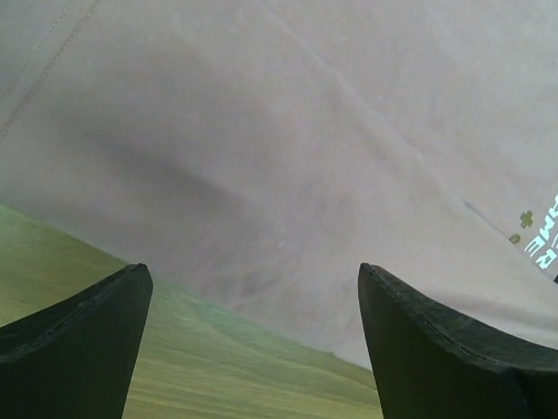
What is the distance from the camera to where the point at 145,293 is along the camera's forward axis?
14.4 cm

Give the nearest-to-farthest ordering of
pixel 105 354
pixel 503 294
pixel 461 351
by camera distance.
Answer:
pixel 461 351, pixel 105 354, pixel 503 294

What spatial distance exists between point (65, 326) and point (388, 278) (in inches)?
3.34

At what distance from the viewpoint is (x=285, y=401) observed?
0.788ft

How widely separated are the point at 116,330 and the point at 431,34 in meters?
0.189

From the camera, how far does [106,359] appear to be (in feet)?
0.354

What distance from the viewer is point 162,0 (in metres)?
0.166

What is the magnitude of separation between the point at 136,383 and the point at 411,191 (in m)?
0.170

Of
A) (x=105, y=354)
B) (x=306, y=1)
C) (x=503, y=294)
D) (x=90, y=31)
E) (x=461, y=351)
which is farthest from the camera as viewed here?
(x=503, y=294)

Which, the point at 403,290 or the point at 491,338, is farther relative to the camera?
the point at 403,290

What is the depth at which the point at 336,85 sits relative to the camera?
200mm

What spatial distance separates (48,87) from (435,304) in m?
0.153

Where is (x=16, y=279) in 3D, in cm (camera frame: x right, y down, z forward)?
(-10.9, 2.9, 17.5)

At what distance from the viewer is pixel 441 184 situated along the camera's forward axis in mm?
235

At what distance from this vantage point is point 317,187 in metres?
0.210

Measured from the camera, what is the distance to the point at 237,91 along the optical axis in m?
0.185

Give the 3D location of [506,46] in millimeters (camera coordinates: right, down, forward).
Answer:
(117, -83, 225)

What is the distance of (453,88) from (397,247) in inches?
3.39

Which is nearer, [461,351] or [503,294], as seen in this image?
[461,351]

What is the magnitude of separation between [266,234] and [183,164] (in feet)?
0.171

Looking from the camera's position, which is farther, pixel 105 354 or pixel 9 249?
pixel 9 249

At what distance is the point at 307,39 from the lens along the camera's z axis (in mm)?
190

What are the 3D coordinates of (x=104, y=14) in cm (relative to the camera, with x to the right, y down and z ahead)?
(-6.5, -7.2, 16.1)
